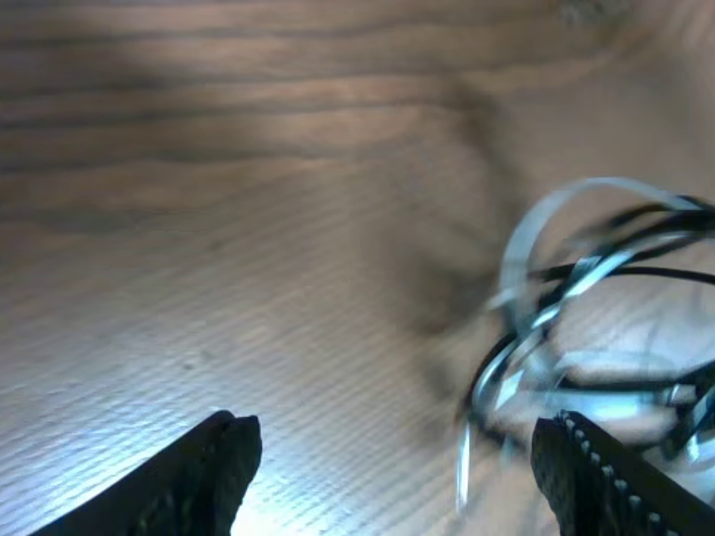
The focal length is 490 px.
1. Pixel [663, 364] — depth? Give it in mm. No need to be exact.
343 mm
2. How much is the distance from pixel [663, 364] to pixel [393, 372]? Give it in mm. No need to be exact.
244 mm
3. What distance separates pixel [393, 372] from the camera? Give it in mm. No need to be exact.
226 mm
